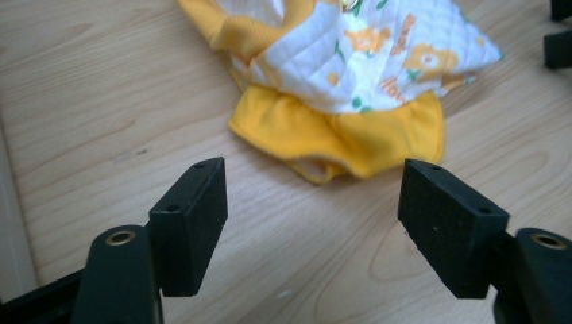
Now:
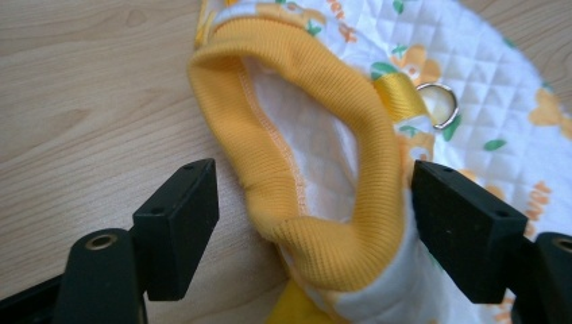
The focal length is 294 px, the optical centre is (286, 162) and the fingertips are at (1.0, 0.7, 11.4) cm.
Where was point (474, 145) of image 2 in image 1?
[371, 8]
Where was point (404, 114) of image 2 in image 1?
out of view
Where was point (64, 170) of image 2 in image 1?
[80, 56]
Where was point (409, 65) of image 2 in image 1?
out of view
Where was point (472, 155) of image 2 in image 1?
[371, 16]
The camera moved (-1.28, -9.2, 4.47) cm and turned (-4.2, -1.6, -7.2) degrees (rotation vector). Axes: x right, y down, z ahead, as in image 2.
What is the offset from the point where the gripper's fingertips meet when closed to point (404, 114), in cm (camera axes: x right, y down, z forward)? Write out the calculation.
Same point in image 1: out of view, so can't triangulate
Depth by eye ≈ 11.3 cm
Right of the camera = (x − centre x) × depth ÷ focal length = (404 − 286) × 11.3 ÷ 294 = 4.5 cm
Down from the camera = (y − centre y) × depth ÷ focal length = (114 − 162) × 11.3 ÷ 294 = -1.8 cm
Offset = (right, down, depth) − fingertips = (4.5, -1.8, 11.3) − (1.0, 0.7, 11.4) = (3.5, -2.5, -0.1) cm
Between the fingers? no
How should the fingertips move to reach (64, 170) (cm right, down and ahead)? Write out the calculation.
Same point in image 1: (80, 56)
Lens distortion: small
With the camera's turn undone = (80, 56) rotated by (4.2, 1.6, 7.2) degrees = (102, 8)
Parallax in y = 8 − 170 = -162 px
Pixels from centre = 8 − 162 = -154 px
Depth = (focal length × move down − pixels from centre × move ahead) ÷ parallax = (294 × (-9.2) − (-154) × 4.47) ÷ (-162) = (-2704.8 − (-688.38)) ÷ (-162) = -2016.42 ÷ (-162) = 12.4 cm
Right of the camera ≈ -9.5 cm
Down from the camera ≈ 0.4 cm
Offset = (right, down, depth) − fingertips = (-9.5, 0.4, 12.4) − (1.0, 0.7, 11.4) = (-10.5, -0.3, 1.0) cm
Between the fingers? no
